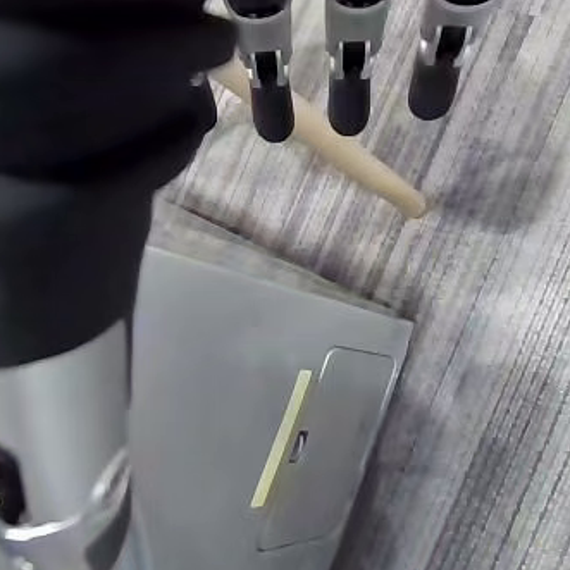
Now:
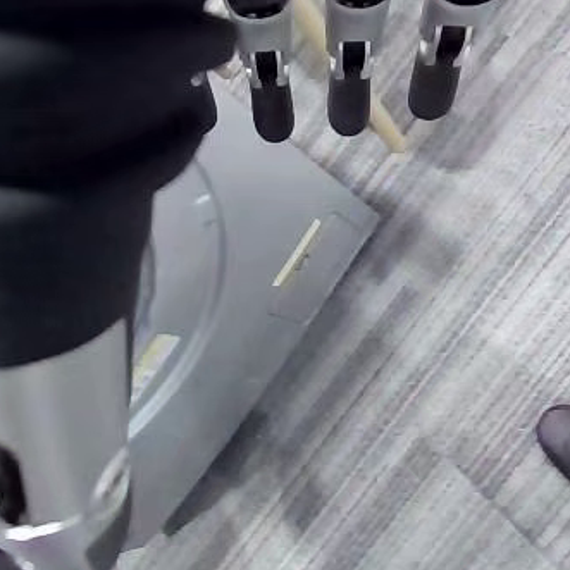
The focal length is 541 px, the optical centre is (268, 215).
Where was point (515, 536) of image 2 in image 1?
out of view
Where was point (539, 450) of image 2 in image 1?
out of view
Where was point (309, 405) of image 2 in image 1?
out of view
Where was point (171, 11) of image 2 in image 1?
on the gripper
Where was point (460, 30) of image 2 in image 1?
on the gripper
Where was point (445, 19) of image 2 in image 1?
on the gripper
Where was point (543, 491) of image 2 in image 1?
out of view
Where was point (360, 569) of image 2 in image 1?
out of view
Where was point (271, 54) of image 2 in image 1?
on the gripper
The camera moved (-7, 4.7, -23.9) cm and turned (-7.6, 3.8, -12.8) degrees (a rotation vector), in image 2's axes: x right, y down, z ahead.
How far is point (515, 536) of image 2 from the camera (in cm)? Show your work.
In image 1: out of view, so can't triangulate
Depth by eye ≈ 54.3 cm
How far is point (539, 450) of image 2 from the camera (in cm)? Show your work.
In image 1: out of view, so can't triangulate
Depth by eye ≈ 55.3 cm
